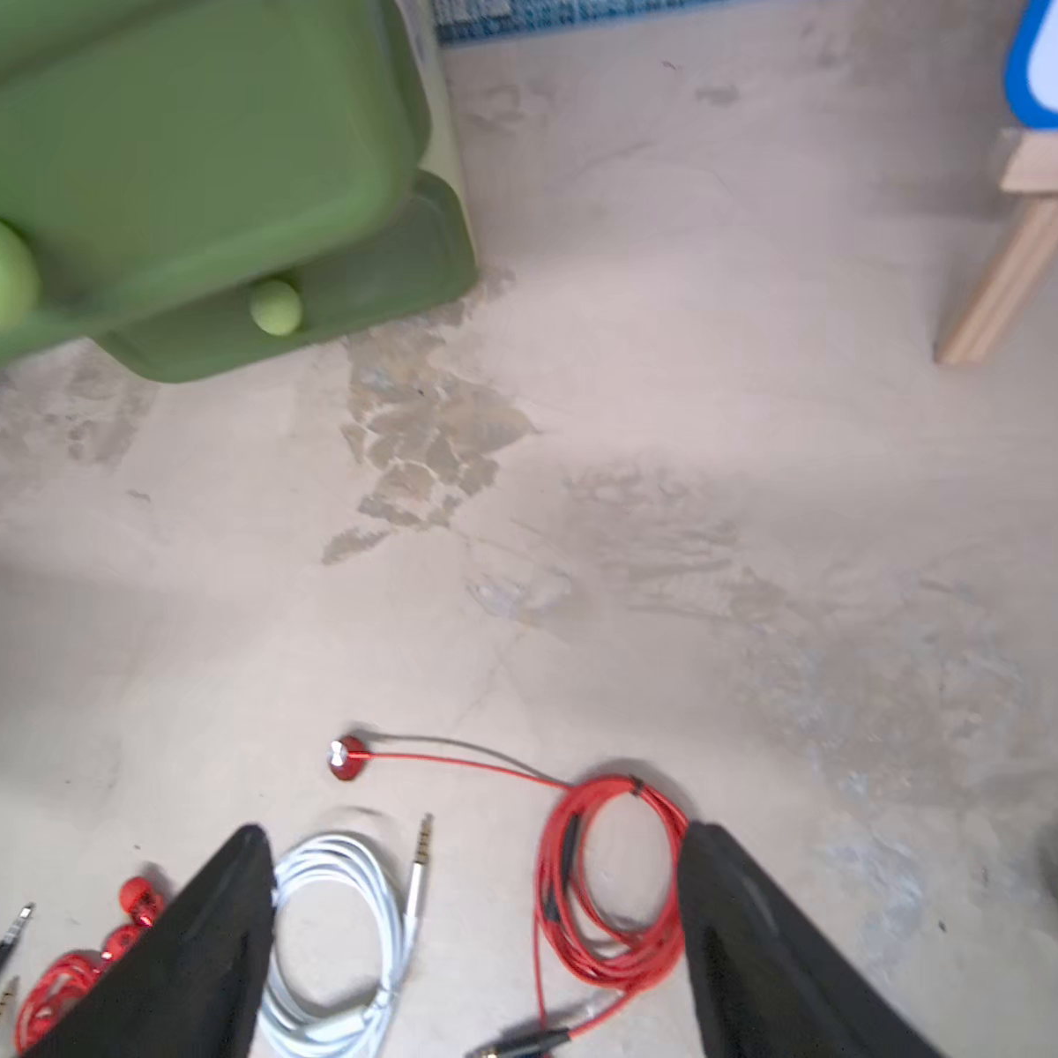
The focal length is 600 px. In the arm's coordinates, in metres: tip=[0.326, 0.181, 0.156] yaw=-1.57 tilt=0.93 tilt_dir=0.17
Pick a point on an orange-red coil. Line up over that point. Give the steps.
Orange-red coil: at (611, 880)
Spot straight below the gripper: (566, 847)
Error right in the image ~ 0.015 m
Error up in the image ~ -0.011 m
Image right, in the arm's axes = (cos(yaw), sin(yaw)) = (cos(-1.57), sin(-1.57)) = (0.001, -1.000)
Image up, in the arm's axes = (-sin(yaw), cos(yaw)) = (1.000, 0.001)
Move = error right * image right + error up * image up = 0.015 * (0.001, -1.000) + (-0.011) * (1.000, 0.001) = (-0.011, -0.015) m
Target = tip + move = (0.326, 0.181) + (-0.011, -0.015) = (0.315, 0.166) m
Distance to move = sqrt((-0.011)**2 + (-0.015)**2) = 0.019 m
Lined up to begin with (within 0.02 m)? 0.019 < 0.02, so yes
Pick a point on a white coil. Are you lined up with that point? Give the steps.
White coil: at (348, 935)
Spot straight below the gripper: (566, 847)
Error right in the image ~ -0.087 m
Error up in the image ~ -0.030 m
Image right, in the arm's axes = (cos(yaw), sin(yaw)) = (cos(-1.57), sin(-1.57)) = (0.001, -1.000)
Image up, in the arm's axes = (-sin(yaw), cos(yaw)) = (1.000, 0.001)
Move = error right * image right + error up * image up = -0.087 * (0.001, -1.000) + (-0.030) * (1.000, 0.001) = (-0.030, 0.087) m
Target = tip + move = (0.326, 0.181) + (-0.030, 0.087) = (0.296, 0.268) m
Distance to move = sqrt((-0.030)**2 + 0.087**2) = 0.092 m
Lined up (within 0.02 m)? 0.092 >= 0.02, so no
